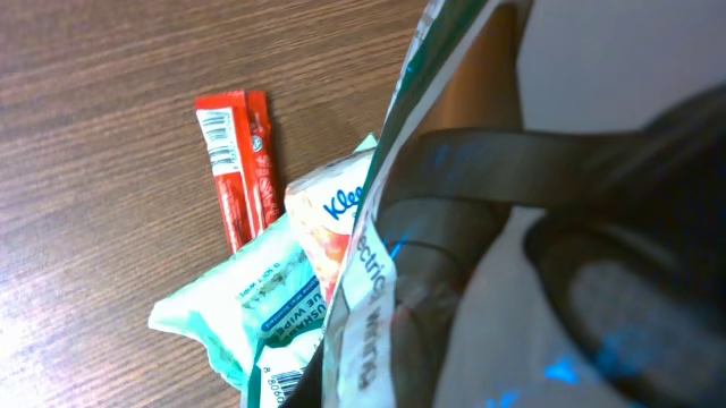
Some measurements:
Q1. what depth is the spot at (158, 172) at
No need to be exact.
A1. Looks like 18 cm.

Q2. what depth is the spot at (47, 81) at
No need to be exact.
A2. Looks like 17 cm.

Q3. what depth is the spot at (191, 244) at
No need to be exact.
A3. Looks like 18 cm.

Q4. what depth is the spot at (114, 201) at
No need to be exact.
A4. Looks like 17 cm.

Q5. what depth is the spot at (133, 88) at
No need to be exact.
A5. Looks like 18 cm.

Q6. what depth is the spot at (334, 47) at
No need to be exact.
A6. Looks like 20 cm.

